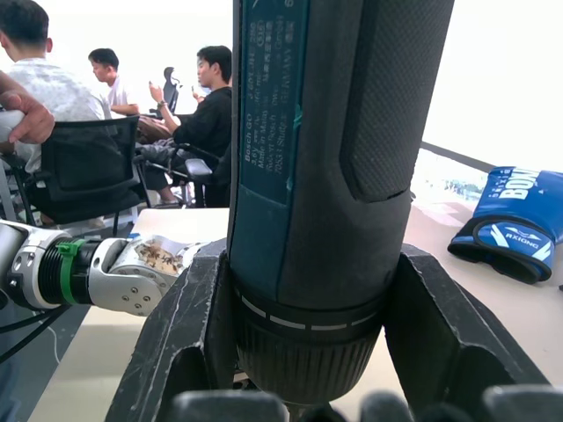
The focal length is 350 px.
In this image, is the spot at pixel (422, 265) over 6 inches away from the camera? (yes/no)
No.
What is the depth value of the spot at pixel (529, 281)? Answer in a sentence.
From the look of it, the spot at pixel (529, 281) is 18.6 inches from the camera.
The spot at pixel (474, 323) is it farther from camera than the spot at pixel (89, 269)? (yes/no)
No.
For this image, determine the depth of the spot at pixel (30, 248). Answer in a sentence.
The image puts the spot at pixel (30, 248) at a depth of 11.5 inches.
